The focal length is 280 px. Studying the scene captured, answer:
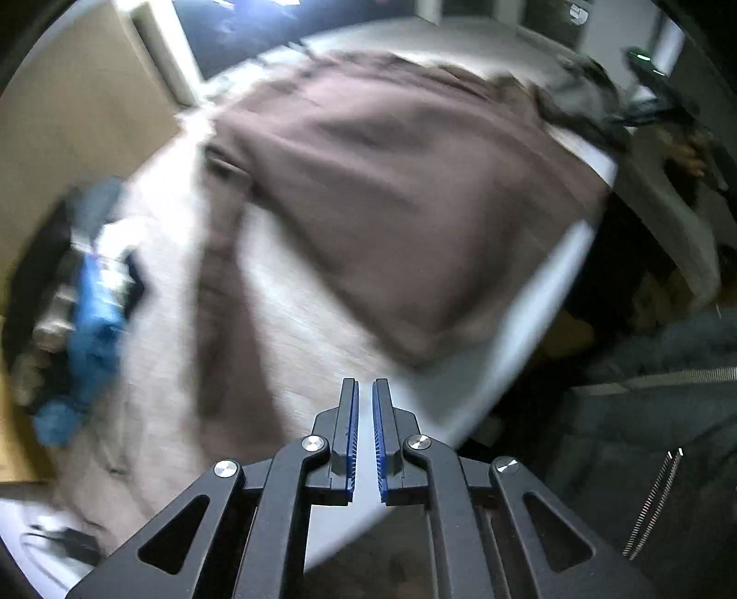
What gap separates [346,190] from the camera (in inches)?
10.74

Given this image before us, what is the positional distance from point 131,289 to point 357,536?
1.180 feet

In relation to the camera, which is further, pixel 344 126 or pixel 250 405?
pixel 344 126

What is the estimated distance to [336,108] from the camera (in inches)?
13.06

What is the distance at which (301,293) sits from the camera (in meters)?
0.248

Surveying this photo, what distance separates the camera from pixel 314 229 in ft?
0.865

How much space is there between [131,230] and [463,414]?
479mm

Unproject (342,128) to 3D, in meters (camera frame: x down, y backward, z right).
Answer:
(-0.237, -0.311, -0.029)

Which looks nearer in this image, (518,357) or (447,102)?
(518,357)

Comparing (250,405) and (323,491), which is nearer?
(323,491)

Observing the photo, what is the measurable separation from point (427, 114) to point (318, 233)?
248 millimetres

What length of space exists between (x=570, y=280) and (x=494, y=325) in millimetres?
118

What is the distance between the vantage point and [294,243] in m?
0.266

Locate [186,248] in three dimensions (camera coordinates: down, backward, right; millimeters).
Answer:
(-74, -277, -206)

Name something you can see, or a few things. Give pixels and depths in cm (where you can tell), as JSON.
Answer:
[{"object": "large brown sweater", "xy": [406, 194], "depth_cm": 26.7}, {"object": "dark jacket", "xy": [645, 438]}, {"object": "pale table", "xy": [530, 323], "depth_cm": 22.9}]

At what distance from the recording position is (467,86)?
13.41 inches

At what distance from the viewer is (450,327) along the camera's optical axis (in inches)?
8.97

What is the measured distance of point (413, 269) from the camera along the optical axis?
0.238 meters
